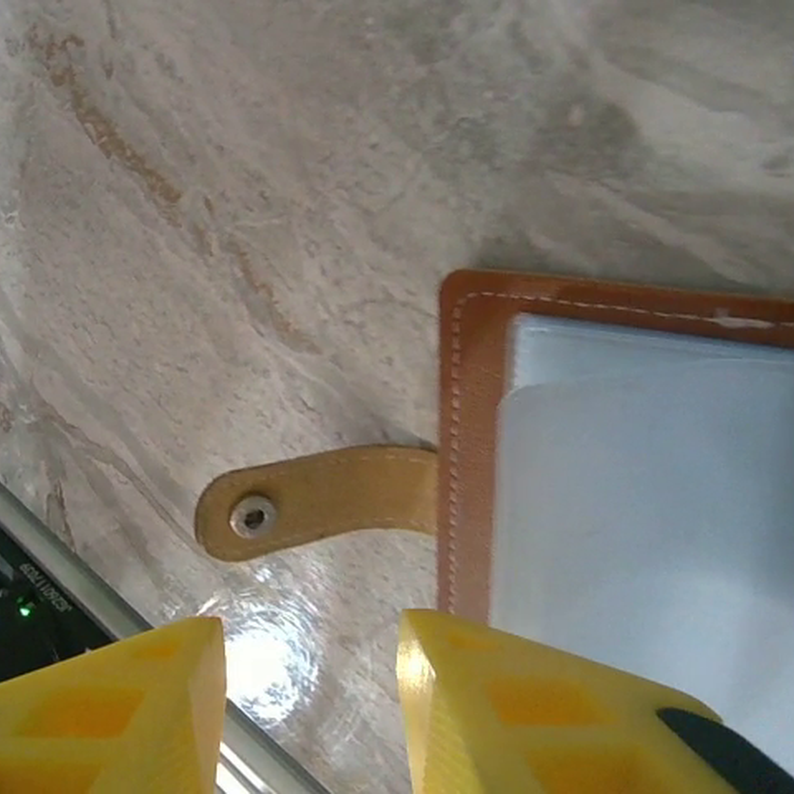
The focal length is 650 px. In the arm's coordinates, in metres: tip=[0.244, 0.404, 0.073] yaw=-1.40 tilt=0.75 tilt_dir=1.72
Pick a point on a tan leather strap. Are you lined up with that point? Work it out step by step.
Tan leather strap: pixel (267, 508)
Where the gripper would land if lowered vertically: (478, 502)
Error right in the picture ≈ -0.037 m
Error up in the picture ≈ -0.006 m
Picture right, in the arm's axes = (cos(yaw), sin(yaw)) = (cos(-1.40), sin(-1.40)) = (0.170, -0.985)
Picture up, in the arm's axes = (-sin(yaw), cos(yaw)) = (0.985, 0.170)
Move = error right · picture right + error up · picture up = -0.037 · (0.170, -0.985) + (-0.006) · (0.985, 0.170) = (-0.012, 0.035) m
Target = tip + move = (0.244, 0.404) + (-0.012, 0.035) = (0.232, 0.439) m
Distance to move = √((-0.012)² + 0.035²) = 0.037 m
Lined up (within 0.02 m)? 0.037 ≥ 0.02, so no
